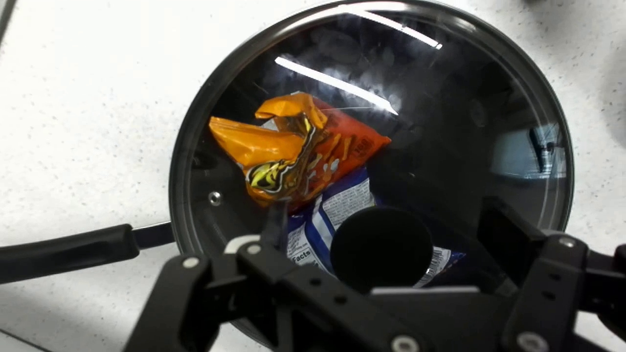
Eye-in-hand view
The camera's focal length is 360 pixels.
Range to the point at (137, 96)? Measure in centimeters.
around 28.9cm
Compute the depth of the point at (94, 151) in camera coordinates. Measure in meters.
around 0.304m
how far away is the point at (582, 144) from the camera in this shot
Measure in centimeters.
around 30.0cm
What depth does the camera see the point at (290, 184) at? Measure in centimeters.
around 23.9cm
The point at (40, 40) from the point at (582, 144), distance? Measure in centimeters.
around 44.5cm
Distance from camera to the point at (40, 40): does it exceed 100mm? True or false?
true
